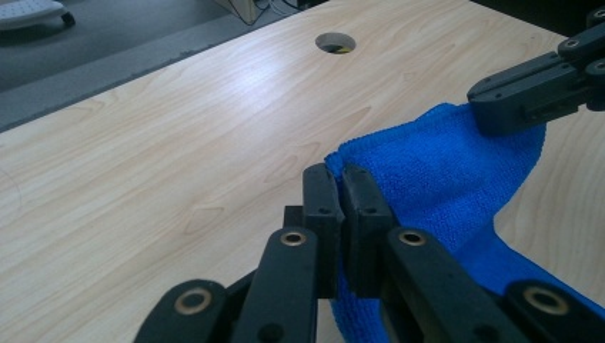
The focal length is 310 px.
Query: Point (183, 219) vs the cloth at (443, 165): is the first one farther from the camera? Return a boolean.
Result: True
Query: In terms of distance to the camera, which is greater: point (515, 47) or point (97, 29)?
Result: Point (97, 29)
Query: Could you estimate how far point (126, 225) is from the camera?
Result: 21.5 centimeters
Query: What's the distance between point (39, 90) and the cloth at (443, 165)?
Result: 152.1 centimeters
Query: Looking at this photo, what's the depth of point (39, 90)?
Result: 117.5 centimeters
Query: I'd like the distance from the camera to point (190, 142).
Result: 26.5 centimeters
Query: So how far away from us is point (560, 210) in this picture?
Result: 23.6 centimeters
